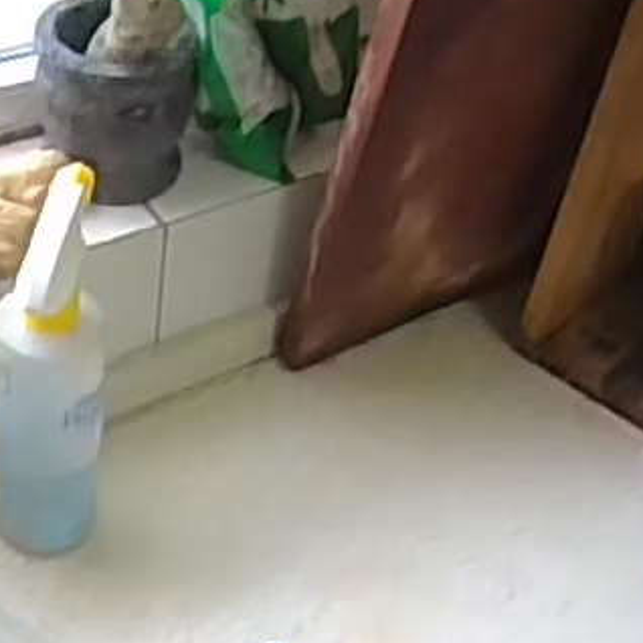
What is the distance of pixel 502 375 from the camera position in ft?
3.36

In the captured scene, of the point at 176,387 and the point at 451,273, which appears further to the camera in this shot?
the point at 451,273

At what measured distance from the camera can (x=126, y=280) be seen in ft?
2.77

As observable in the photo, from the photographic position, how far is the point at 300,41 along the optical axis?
919mm

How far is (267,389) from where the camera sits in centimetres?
95.4

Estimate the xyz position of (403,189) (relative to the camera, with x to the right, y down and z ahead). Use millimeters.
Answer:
(56, -92, 881)

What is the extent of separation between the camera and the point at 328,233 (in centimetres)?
89.1

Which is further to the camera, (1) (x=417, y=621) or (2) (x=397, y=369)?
(2) (x=397, y=369)

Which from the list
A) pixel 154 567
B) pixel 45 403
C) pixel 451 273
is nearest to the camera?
pixel 45 403

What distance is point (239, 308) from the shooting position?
97.1 cm

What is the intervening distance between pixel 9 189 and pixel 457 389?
39.1cm

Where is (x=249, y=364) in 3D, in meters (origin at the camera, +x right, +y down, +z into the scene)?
(-0.056, 0.034, 0.969)

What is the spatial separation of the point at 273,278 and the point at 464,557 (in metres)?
0.25

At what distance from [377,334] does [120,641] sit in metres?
0.35

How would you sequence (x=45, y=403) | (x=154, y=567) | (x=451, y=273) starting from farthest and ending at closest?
(x=451, y=273), (x=154, y=567), (x=45, y=403)

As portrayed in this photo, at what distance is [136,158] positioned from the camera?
0.82 metres

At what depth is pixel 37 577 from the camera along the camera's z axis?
0.79 metres

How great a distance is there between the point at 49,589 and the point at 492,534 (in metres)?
0.32

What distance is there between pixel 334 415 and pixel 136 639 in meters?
0.26

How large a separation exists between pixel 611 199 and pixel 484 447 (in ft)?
0.68

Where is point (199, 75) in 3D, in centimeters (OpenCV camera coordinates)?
(-8.1, -16.3, 83.6)

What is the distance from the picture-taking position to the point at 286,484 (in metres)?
0.88

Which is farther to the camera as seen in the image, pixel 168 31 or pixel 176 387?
pixel 176 387
